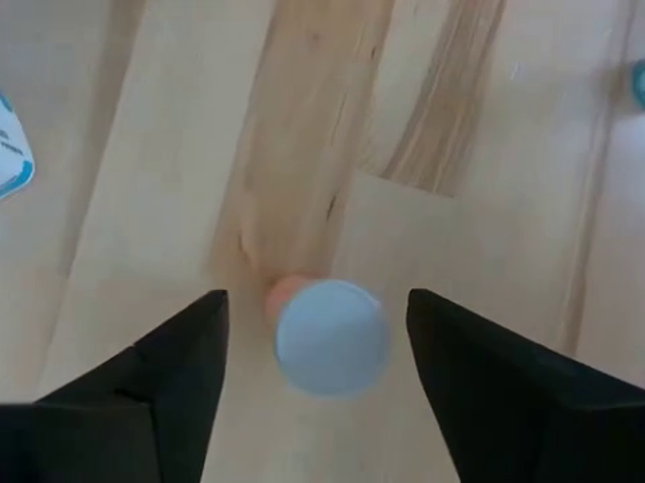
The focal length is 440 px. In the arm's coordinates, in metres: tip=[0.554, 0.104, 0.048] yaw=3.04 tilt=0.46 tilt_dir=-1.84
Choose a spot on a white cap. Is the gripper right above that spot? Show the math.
White cap: pixel (333, 330)
Going straight down, the gripper lands at: (329, 311)
Gap right in the image: about 0.000 m
Gap up in the image: about -0.004 m
Image right, in the arm's axes = (cos(yaw), sin(yaw)) = (cos(3.04), sin(3.04)) = (-0.995, 0.101)
Image up, in the arm's axes = (-sin(yaw), cos(yaw)) = (-0.101, -0.995)
Move = gap right * image right + gap up * image up = 0.000 * (-0.995, 0.101) + (-0.004) * (-0.101, -0.995) = (0.000, 0.004) m
Target = tip + move = (0.554, 0.104) + (0.000, 0.004) = (0.554, 0.108) m
Distance to move = sqrt(0.000^2 + 0.004^2) = 0.004 m
Lined up (within 0.02 m)? 0.004 < 0.02, so yes
